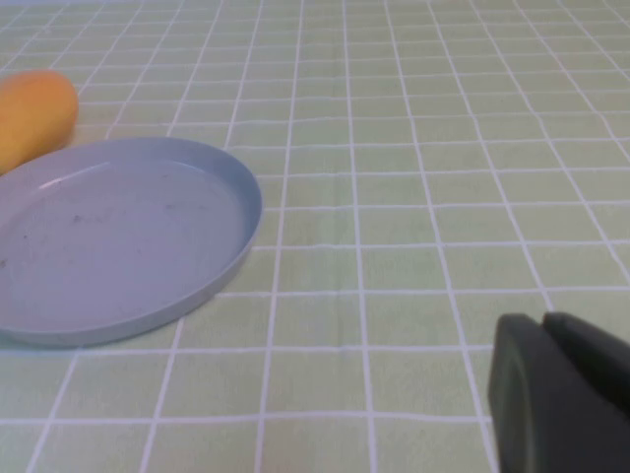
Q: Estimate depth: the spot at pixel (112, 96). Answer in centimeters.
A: The camera is 54 centimeters from the spot at pixel (112, 96).
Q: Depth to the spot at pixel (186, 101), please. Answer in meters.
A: Maybe 0.52 meters.
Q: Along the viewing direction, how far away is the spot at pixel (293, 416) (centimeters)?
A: It's 28 centimeters away.
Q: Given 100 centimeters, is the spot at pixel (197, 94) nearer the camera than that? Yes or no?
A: Yes
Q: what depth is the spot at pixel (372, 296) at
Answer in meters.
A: Maybe 0.33 meters.
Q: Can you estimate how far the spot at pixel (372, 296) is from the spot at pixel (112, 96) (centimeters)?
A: About 34 centimeters apart.
